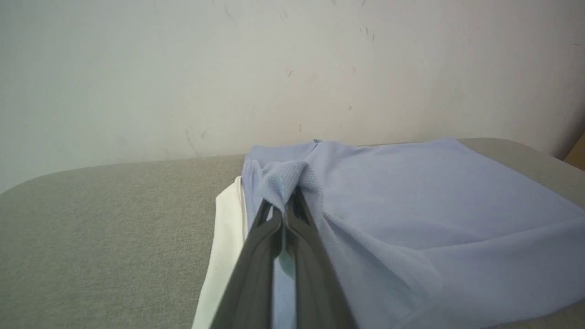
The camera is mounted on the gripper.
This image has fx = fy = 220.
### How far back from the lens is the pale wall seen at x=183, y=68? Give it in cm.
44.3 cm.

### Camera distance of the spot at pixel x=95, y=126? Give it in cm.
Estimated at 47.2 cm.

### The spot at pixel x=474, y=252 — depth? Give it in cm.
About 20.2 cm.

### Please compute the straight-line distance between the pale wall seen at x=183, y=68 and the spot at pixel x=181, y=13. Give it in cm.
Close to 9.8 cm.

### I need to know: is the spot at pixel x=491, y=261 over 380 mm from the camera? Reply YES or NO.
NO

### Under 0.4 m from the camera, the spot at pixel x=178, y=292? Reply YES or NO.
YES

